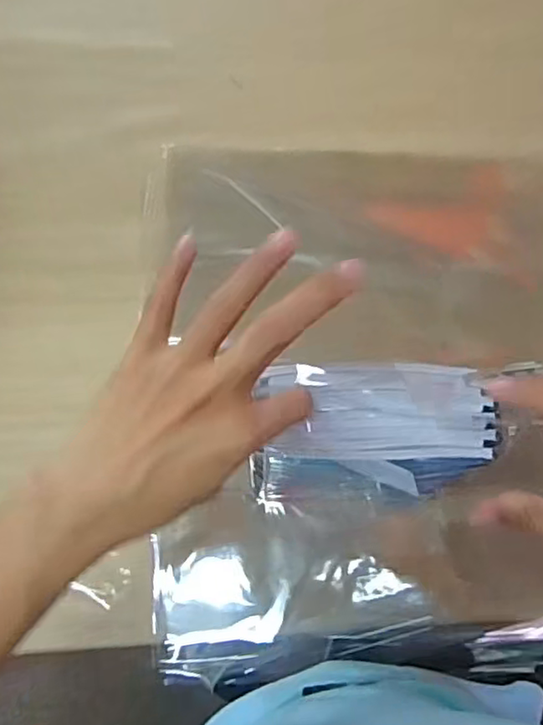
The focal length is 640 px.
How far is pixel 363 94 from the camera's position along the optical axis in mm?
762

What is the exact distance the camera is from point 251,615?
577mm

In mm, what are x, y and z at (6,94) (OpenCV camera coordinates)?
(-280, -275, 736)

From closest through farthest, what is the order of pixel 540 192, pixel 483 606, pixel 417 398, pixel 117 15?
pixel 417 398, pixel 483 606, pixel 540 192, pixel 117 15

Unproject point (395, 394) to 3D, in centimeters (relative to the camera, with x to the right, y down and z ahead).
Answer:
(7.9, 2.3, 41.2)

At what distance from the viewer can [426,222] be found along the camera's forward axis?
70.9cm

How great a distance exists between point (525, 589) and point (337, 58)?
1.947 feet

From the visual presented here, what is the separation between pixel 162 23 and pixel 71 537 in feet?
2.170

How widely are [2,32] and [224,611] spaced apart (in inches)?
26.03

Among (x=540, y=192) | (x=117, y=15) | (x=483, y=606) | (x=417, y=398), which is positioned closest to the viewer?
(x=417, y=398)

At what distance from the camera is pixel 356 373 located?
41.5 cm

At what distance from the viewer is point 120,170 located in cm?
70.8

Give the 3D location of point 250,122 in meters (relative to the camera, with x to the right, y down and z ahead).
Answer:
(-0.023, -0.250, 0.746)

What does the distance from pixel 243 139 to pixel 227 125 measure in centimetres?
2.2

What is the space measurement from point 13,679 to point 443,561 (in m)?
1.256

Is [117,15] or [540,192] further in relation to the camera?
[117,15]

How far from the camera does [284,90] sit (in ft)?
2.480

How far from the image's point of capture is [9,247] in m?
0.678

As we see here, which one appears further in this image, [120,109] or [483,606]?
[120,109]

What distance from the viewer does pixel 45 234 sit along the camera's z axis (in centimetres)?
68.4

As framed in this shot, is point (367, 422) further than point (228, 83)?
No

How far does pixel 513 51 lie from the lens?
0.778 meters

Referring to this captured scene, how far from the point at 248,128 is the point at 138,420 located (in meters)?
0.534
